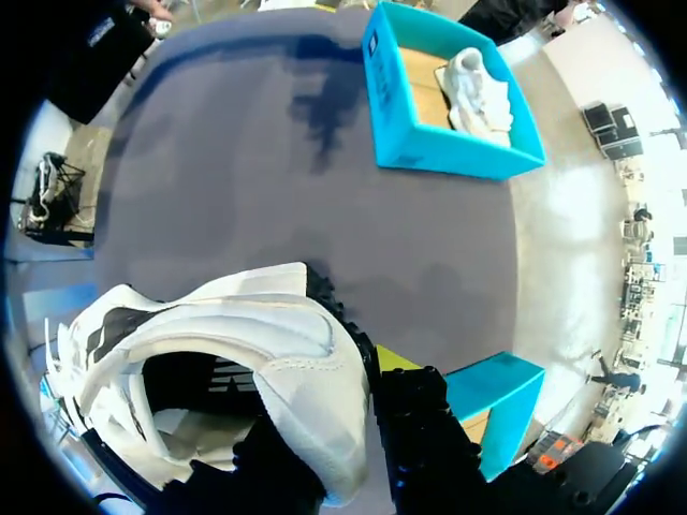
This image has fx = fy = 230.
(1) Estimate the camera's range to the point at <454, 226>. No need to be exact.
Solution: 393 mm.
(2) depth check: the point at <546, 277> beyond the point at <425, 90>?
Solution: Yes.
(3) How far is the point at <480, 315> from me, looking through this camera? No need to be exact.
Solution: 416 mm.
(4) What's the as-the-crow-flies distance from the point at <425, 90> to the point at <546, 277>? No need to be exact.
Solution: 581 mm.
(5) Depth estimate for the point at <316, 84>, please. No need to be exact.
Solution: 326 mm.
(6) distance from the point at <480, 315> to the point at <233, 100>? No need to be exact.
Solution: 656 mm.
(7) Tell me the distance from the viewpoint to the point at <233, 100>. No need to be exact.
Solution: 294 mm.
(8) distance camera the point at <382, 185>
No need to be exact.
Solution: 360 mm.
